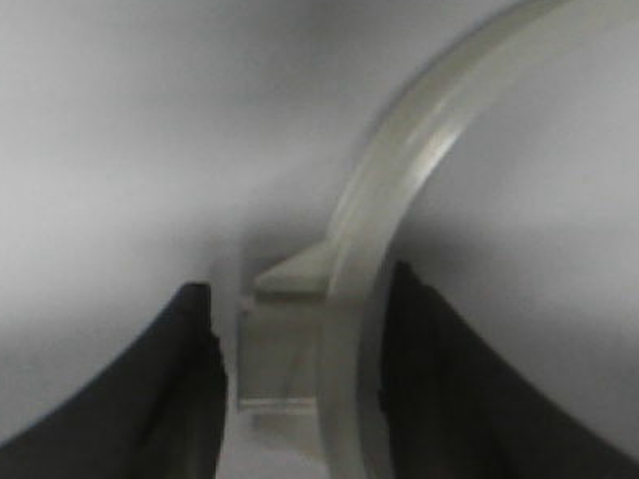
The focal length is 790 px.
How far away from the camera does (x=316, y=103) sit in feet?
0.413

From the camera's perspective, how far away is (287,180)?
12.9 cm

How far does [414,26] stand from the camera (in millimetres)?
124

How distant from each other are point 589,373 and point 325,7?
78mm

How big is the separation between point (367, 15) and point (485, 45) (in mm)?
19

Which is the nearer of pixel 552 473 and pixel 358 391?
pixel 552 473

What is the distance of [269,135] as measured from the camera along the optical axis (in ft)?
0.416

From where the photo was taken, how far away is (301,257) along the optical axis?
0.126 meters

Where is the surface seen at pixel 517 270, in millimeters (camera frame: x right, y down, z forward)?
(34, 5, 136)

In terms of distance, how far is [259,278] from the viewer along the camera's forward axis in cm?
12.6

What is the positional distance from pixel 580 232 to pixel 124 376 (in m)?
0.080

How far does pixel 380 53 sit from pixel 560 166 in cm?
3.6

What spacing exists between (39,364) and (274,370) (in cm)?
4.0

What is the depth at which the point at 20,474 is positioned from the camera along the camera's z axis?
0.073 metres

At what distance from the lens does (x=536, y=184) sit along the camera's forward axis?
0.132 metres

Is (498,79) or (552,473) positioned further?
(498,79)

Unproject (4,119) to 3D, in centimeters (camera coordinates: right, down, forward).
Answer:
(-5.0, -1.9, 12.3)

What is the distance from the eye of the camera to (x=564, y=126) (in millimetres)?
130

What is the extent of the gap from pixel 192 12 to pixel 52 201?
3.8 cm

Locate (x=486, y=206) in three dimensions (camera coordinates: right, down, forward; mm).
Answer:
(28, -6, 132)
